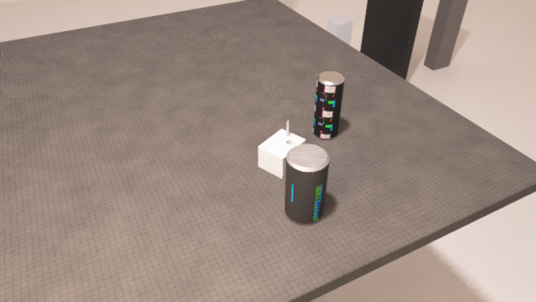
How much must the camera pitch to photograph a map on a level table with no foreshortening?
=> 52°
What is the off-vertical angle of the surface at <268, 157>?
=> 1°
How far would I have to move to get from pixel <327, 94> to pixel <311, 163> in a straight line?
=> 9 inches
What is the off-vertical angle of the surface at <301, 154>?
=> 90°
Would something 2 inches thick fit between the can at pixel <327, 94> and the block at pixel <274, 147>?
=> yes
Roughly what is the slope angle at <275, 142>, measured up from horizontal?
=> 0°
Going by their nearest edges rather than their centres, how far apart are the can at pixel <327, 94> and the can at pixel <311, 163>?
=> 7 inches
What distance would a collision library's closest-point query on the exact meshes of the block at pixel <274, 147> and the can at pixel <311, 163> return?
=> 2 inches
